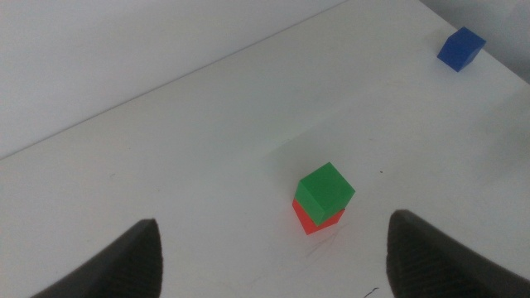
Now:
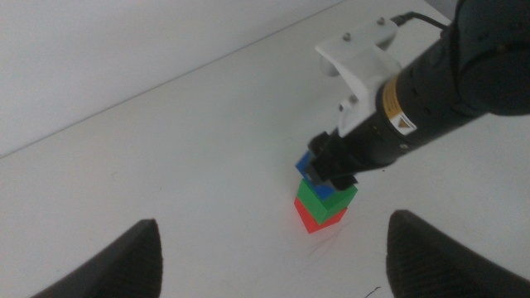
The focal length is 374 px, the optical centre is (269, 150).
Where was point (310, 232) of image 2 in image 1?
[308, 233]
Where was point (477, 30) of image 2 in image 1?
moved
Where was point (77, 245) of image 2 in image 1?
[75, 246]
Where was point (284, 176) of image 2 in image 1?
[282, 177]
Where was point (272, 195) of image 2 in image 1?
[271, 196]
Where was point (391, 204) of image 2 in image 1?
[390, 205]
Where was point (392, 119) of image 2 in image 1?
moved
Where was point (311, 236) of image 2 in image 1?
[309, 237]
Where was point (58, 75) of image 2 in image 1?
[56, 76]
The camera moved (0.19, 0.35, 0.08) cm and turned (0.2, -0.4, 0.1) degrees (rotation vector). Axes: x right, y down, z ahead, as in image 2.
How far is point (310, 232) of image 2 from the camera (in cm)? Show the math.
Same point in image 1: (308, 233)
Lens distortion: small
With the camera's turn undone = (308, 233) rotated by (-0.2, 0.4, -0.1) degrees = (311, 234)
Shift in y = 234 - 232 = 2 px, too small to triangulate
Depth ≈ 53.1 cm
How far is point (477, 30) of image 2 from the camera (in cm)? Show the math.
Same point in image 1: it moved, so can't triangulate
Depth ≈ 20.5 cm
